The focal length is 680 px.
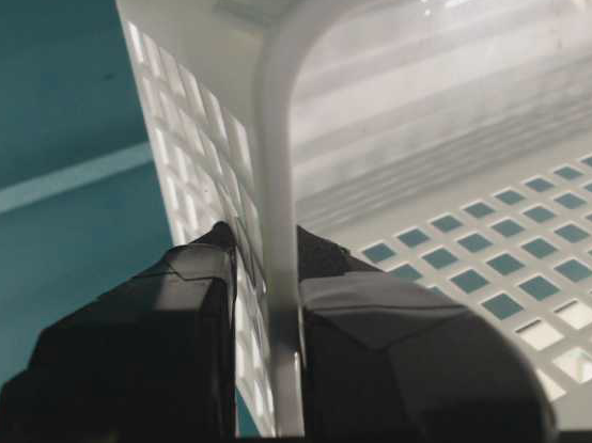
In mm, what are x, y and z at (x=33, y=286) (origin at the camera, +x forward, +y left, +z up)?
(405, 157, -39)

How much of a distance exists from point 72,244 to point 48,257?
0.60 inches

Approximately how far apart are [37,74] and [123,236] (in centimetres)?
11.2

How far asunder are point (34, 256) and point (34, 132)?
75 millimetres

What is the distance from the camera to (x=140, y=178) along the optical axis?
16.32 inches

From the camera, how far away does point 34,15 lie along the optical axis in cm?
35.0

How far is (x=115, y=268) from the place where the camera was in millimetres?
428

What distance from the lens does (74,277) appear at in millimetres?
416

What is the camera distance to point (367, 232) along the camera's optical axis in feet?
0.787

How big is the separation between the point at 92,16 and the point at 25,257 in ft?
0.475

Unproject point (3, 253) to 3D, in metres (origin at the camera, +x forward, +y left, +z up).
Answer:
(0.389, 0.168, -0.019)

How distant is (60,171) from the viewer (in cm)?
38.8

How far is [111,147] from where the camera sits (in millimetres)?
397

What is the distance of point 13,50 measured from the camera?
0.352 metres

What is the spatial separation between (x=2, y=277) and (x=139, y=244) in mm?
82

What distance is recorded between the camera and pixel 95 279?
0.424m

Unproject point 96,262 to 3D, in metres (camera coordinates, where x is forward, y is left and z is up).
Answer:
(0.420, 0.123, -0.025)
